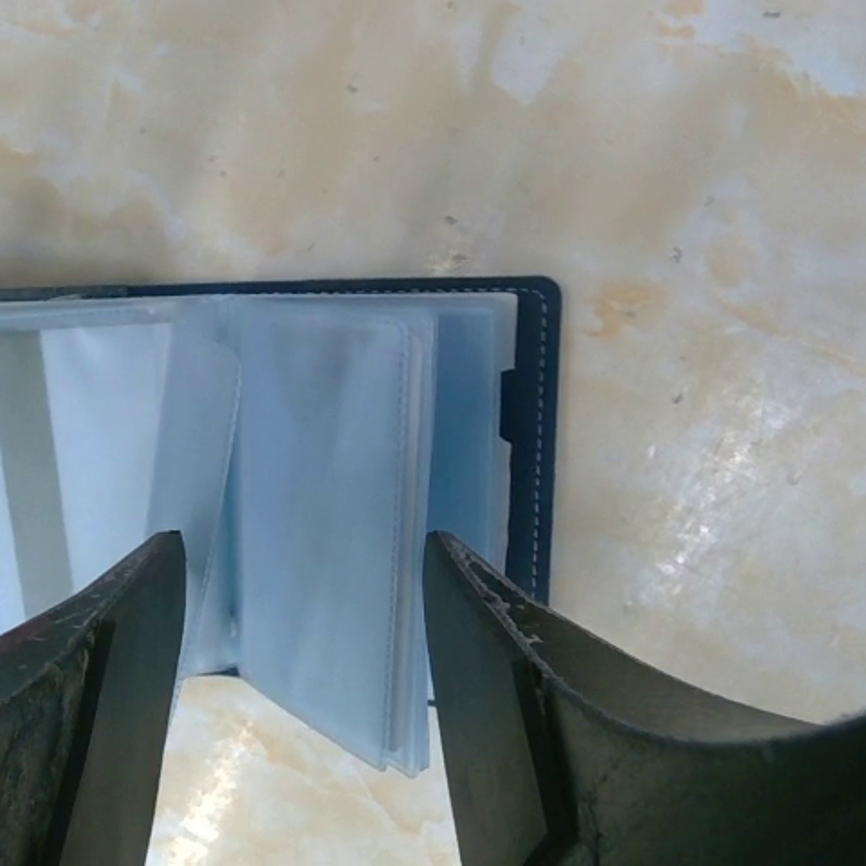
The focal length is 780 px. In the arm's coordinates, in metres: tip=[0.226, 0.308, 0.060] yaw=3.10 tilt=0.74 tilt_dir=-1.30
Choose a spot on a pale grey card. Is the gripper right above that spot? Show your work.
Pale grey card: at (18, 460)
Where the gripper would land: (317, 530)
Error right in the picture ≈ -0.073 m
Error up in the picture ≈ 0.009 m
Picture right, in the arm's axes = (cos(yaw), sin(yaw)) = (cos(3.10), sin(3.10)) = (-0.999, 0.042)
Picture up, in the arm's axes = (-sin(yaw), cos(yaw)) = (-0.042, -0.999)
Move = error right * picture right + error up * picture up = -0.073 * (-0.999, 0.042) + 0.009 * (-0.042, -0.999) = (0.073, -0.012) m
New position = tip + move = (0.226, 0.308) + (0.073, -0.012) = (0.299, 0.296) m
Distance to move = sqrt(0.073^2 + (-0.012)^2) = 0.074 m
Lined up (within 0.02 m)? 0.074 >= 0.02, so no
